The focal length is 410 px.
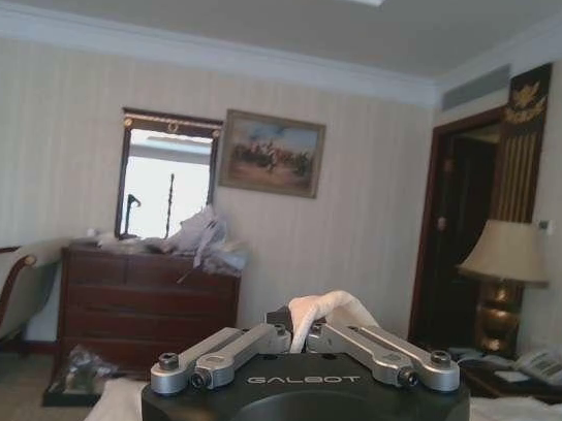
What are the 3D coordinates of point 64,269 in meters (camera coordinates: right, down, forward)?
(-1.373, 0.377, 2.528)

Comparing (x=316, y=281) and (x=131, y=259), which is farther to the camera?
(x=316, y=281)

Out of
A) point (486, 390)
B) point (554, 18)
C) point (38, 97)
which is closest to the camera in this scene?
point (486, 390)

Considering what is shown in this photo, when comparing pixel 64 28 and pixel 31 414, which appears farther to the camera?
pixel 64 28

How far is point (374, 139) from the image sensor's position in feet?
11.419

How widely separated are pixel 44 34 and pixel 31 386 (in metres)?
2.437

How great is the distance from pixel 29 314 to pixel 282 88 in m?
2.473

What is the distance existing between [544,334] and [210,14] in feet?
9.184

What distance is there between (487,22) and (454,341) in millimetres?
2262

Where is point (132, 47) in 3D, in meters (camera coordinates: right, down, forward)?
(-1.115, -1.224, 3.069)

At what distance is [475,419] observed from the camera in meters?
1.285

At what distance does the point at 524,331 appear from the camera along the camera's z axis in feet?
7.686

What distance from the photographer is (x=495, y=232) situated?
221.7 centimetres

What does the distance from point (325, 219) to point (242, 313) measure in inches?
40.58

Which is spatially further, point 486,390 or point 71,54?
point 71,54

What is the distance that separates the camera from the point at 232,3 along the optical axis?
8.408 ft

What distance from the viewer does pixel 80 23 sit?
9.761 ft

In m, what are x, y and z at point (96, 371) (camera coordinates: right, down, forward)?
(-1.176, 1.032, 2.522)

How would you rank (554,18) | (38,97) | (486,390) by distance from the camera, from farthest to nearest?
(38,97), (554,18), (486,390)

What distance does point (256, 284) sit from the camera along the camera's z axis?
329.1 centimetres

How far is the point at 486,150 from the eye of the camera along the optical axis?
3304 millimetres

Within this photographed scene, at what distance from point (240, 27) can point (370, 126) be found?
132.2 centimetres

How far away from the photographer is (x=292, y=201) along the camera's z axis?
3.343 meters
